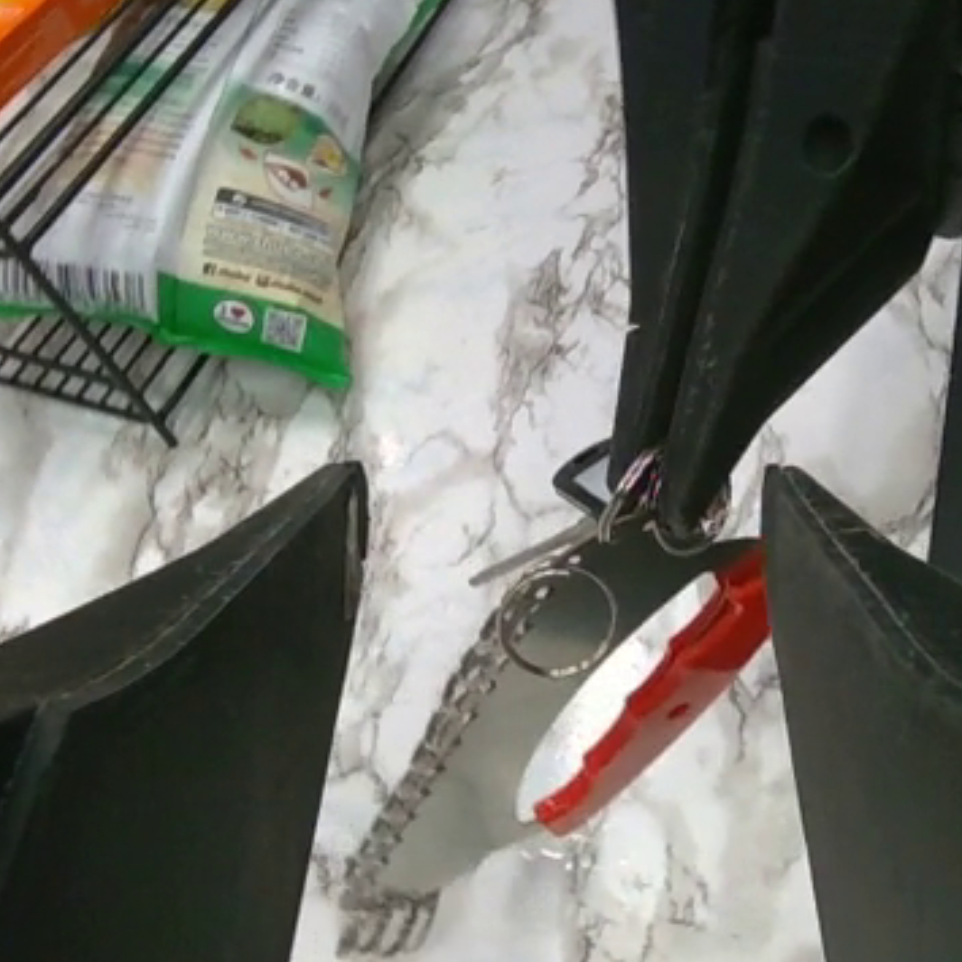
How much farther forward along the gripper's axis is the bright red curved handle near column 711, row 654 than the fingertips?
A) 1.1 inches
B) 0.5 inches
A) 1.1 inches
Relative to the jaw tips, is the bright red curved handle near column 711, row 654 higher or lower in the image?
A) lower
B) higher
A) lower
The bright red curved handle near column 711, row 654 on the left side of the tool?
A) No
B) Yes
A) No
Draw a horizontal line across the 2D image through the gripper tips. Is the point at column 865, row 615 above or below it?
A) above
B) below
B) below
